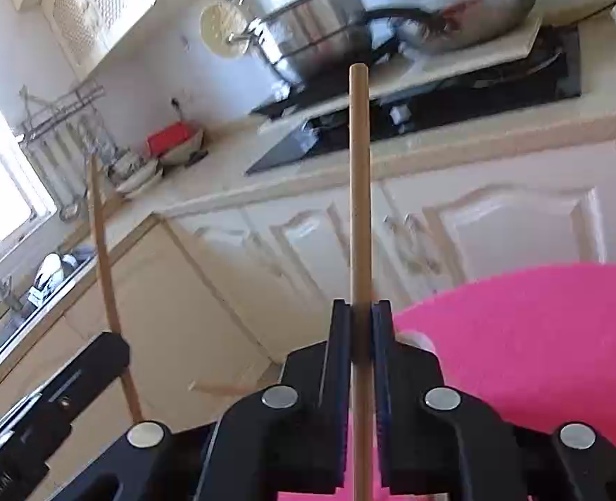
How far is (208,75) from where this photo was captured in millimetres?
1621

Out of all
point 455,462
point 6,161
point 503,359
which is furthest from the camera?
point 6,161

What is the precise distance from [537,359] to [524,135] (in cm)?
32.9

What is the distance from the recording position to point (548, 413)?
0.998 ft

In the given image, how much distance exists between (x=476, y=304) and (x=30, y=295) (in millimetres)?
1327

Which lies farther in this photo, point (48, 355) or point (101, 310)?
point (101, 310)

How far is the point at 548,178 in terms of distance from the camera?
22.05 inches

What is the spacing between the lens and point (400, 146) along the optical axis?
702mm

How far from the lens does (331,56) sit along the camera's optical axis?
2.912ft

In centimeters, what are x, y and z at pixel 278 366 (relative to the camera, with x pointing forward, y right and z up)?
(161.4, -11.8, -44.2)

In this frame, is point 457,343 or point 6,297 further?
point 6,297

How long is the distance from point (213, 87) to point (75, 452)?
4.647 ft

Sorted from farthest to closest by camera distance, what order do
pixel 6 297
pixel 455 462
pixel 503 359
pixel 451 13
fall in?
1. pixel 6 297
2. pixel 451 13
3. pixel 503 359
4. pixel 455 462

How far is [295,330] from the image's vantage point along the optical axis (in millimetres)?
1332

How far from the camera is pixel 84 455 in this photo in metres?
1.049

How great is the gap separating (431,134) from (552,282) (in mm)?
352

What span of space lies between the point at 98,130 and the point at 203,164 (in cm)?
61.1

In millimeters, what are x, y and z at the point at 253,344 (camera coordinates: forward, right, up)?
(1551, -203, -341)

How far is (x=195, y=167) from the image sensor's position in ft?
4.933

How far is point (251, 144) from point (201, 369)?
0.750 metres

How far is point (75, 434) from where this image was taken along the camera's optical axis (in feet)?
3.412

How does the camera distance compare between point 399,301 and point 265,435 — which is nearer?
point 265,435

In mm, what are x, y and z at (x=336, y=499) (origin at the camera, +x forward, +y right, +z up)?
(348, 19, -228)
